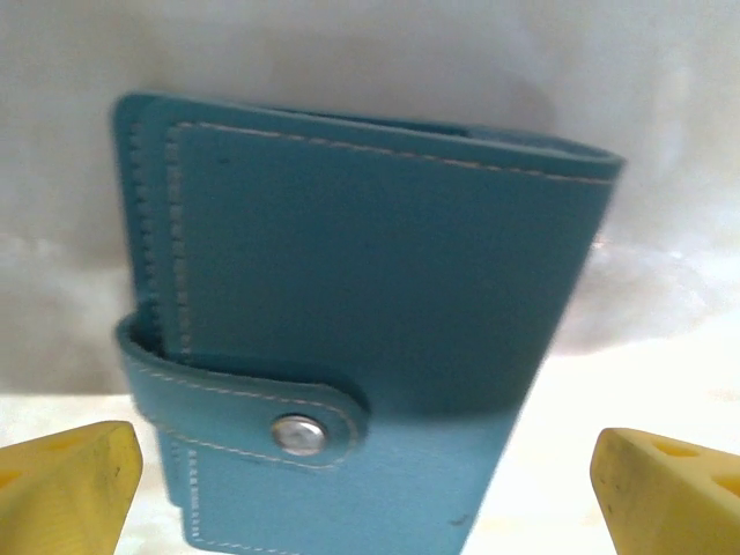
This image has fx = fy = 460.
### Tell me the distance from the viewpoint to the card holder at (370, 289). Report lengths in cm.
About 6.7 cm from the camera.

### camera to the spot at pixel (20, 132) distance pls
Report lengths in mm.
About 74 mm from the camera.

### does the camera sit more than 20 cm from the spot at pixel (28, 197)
no

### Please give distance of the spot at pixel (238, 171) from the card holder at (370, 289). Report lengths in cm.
It comes to 2.4 cm.

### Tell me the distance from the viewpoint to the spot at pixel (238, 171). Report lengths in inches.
2.3 in from the camera.

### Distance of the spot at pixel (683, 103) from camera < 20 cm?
yes

